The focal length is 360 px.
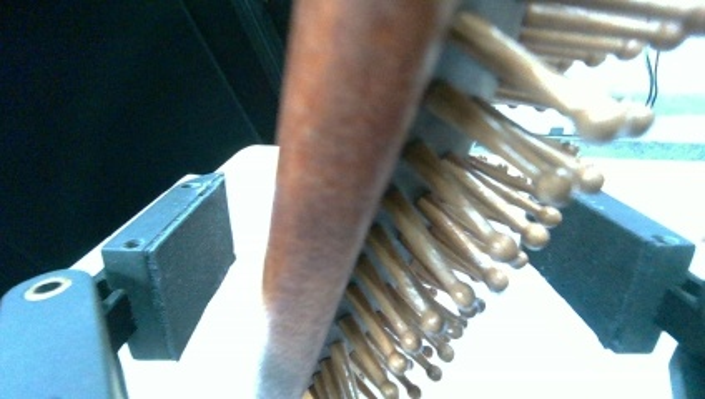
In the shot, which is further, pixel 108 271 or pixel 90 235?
pixel 90 235

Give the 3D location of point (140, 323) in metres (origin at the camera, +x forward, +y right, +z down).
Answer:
(0.078, -0.046, 0.027)

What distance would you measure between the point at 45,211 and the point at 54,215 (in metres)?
0.020

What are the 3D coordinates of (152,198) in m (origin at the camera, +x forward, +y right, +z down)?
(1.104, -0.613, 0.000)

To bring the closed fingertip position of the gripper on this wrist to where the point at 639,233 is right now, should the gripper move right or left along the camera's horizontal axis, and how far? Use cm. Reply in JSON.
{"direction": "right", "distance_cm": 5.5}

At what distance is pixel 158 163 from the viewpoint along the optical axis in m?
1.085

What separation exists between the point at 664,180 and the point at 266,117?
1.180 m

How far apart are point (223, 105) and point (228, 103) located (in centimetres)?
1.8

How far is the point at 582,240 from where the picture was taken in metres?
0.091

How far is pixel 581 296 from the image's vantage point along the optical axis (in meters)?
0.093

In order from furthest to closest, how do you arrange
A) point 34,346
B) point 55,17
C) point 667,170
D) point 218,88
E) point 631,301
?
point 218,88, point 55,17, point 667,170, point 631,301, point 34,346

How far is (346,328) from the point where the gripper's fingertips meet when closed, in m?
0.036

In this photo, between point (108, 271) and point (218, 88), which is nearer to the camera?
point (108, 271)

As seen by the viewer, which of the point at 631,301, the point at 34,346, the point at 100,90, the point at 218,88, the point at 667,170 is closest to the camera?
the point at 34,346

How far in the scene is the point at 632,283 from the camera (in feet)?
0.260

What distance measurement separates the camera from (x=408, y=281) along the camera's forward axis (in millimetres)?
74

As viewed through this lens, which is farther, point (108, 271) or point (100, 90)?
point (100, 90)

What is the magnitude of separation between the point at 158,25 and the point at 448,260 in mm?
1176

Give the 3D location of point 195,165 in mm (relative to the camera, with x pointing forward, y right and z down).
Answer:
(1156, -502, -107)

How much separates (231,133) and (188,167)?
177 millimetres

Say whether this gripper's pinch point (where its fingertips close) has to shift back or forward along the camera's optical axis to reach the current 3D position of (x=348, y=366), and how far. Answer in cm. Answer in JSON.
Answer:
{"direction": "back", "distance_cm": 2.4}

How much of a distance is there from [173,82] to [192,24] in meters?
0.175

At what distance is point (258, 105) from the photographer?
49.19 inches

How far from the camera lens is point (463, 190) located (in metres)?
0.068

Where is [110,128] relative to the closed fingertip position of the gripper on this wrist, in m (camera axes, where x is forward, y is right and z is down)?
(0.868, -0.669, -0.198)

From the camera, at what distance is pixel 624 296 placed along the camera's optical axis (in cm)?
8.1

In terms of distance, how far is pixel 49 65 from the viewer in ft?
2.825
